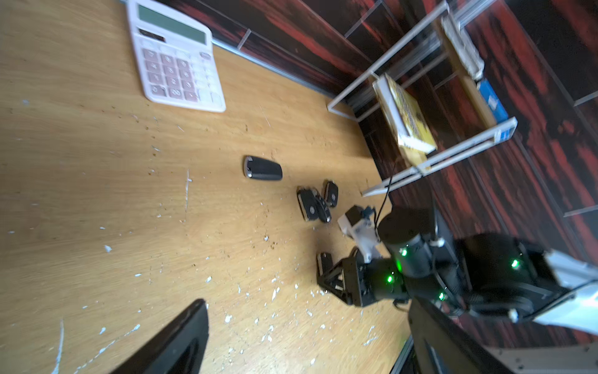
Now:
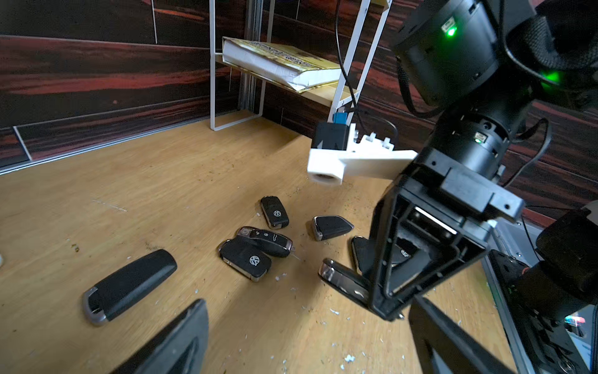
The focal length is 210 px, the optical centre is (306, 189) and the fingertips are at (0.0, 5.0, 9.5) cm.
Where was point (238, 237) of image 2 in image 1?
[310, 191]
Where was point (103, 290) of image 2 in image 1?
[254, 162]
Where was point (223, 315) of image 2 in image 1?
[286, 220]
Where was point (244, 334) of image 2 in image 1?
[289, 237]
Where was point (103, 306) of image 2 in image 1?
[251, 170]
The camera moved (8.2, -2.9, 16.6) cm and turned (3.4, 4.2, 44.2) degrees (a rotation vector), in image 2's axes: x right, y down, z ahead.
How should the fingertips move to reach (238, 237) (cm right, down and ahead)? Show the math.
Match in image 1: (310, 191)
Lens distortion: small
With the camera's turn undone = (310, 191) rotated by (-3.4, -4.2, -44.2) degrees = (301, 205)
Shift in x = 301 - 238 = 63 px
Pixels from centre = 301 - 306 = -5 px
Depth = (focal length · move right - pixels from centre · move ahead) / shift = (210 · 8.2 - (-5) · 16.6) / 63 = (1722 - (-83)) / 63 = 1805 / 63 = 28.7 cm
Right of the camera ≈ -9.2 cm
Down from the camera ≈ 6.1 cm
From the fingertips = (right, down, depth) - fingertips = (-9.2, 6.1, 28.7) - (0.0, 5.0, 9.5) = (-9.2, 1.1, 19.2) cm
Between the fingers? no
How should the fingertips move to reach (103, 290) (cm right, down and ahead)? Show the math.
Match in image 1: (254, 162)
Lens distortion: small
With the camera's turn undone = (254, 162) rotated by (-3.4, -4.2, -44.2) degrees = (239, 223)
Shift in x = 239 - 103 = 136 px
Pixels from centre = 239 - 306 = -67 px
Depth = (focal length · move right - pixels from centre · move ahead) / shift = (210 · 8.2 - (-67) · 16.6) / 136 = (1722 - (-1112.2)) / 136 = 2834.2 / 136 = 20.8 cm
Right of the camera ≈ -20.2 cm
Down from the camera ≈ 9.4 cm
From the fingertips = (right, down, depth) - fingertips = (-20.2, 9.4, 20.8) - (0.0, 5.0, 9.5) = (-20.2, 4.4, 11.3) cm
Between the fingers? no
